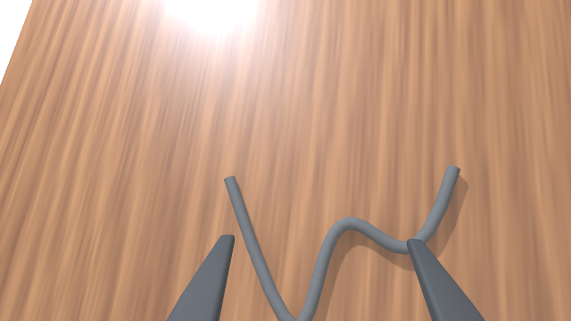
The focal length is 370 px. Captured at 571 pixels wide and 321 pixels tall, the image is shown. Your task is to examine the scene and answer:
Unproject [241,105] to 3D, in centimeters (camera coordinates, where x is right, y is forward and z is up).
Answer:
(-2.6, 21.7, 3.2)

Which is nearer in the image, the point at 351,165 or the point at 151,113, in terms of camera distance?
the point at 351,165

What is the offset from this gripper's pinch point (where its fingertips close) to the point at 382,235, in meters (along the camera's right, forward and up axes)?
(0.034, 0.048, -0.008)

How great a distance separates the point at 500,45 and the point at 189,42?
183 mm

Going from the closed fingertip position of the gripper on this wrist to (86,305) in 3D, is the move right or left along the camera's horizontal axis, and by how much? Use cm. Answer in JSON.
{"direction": "left", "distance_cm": 11.7}

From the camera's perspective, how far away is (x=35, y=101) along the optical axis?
24.3 cm

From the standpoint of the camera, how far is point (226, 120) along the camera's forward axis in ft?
0.706

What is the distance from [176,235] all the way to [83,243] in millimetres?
55

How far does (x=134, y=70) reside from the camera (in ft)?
0.778

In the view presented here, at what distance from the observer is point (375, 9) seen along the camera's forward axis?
0.222m

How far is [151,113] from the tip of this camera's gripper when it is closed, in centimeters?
14.7

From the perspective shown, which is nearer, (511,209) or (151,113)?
(511,209)

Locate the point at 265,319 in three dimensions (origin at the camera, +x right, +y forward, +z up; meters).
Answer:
(-0.010, 0.178, -0.077)

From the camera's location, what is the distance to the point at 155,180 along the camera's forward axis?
211 millimetres

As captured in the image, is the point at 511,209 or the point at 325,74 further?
the point at 325,74

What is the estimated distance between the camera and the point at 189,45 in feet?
0.774

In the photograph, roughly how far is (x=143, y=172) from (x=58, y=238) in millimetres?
60

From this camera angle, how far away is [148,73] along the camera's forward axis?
235 mm

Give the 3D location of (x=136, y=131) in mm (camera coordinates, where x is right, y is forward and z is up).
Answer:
(-90, 223, 18)

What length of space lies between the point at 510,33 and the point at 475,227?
110mm

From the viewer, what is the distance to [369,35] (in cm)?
21.7

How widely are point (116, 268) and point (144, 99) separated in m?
0.101

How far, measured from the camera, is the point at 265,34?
0.752 feet

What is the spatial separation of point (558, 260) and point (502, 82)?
91 millimetres
